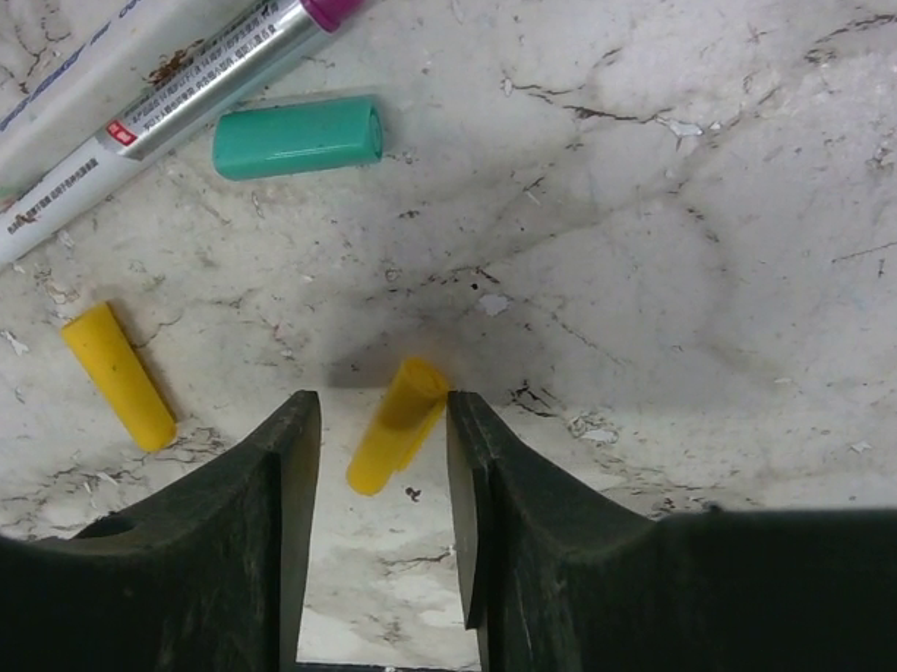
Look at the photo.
Measure how far the marble table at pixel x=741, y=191 and the yellow cap at pixel x=400, y=422 are from each other. Round it.

approx. 9 cm

How far from the camera would you say the teal cap at pixel x=297, y=136 is? Round it.

approx. 12 cm

So which is further, the yellow cap at pixel x=400, y=422 or the marble table?

the yellow cap

